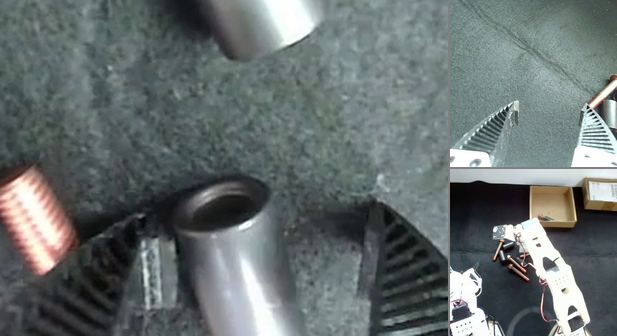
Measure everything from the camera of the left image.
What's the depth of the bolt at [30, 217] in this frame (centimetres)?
11.8cm
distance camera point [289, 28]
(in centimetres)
10.4cm
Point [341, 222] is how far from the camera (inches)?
5.6in
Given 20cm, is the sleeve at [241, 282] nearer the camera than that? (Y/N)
Y
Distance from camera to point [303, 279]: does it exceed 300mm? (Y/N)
N
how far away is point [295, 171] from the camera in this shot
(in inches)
5.3in
